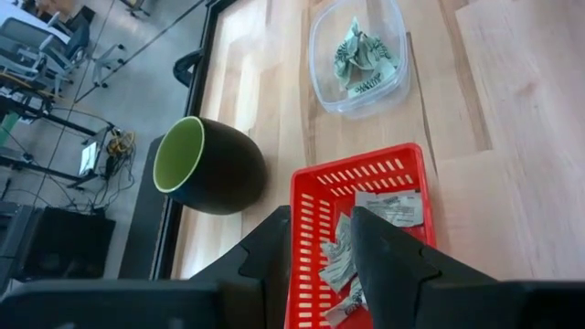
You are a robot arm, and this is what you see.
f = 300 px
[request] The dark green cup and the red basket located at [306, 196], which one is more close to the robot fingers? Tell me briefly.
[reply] the red basket
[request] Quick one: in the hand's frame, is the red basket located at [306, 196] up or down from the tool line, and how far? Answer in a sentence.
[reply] It's 6.1 cm down in the gripper's frame.
